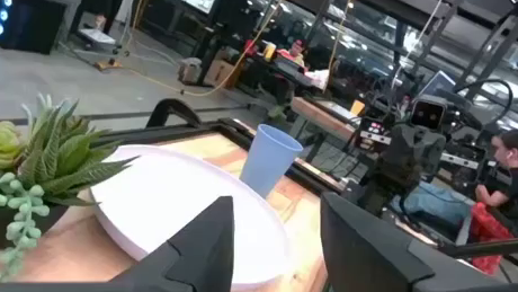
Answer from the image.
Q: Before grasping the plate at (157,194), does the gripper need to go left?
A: Yes
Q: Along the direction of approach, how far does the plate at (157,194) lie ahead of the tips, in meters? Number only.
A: 0.325
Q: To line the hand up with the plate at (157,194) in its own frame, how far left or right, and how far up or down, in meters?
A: 0.121 left; 0.163 down
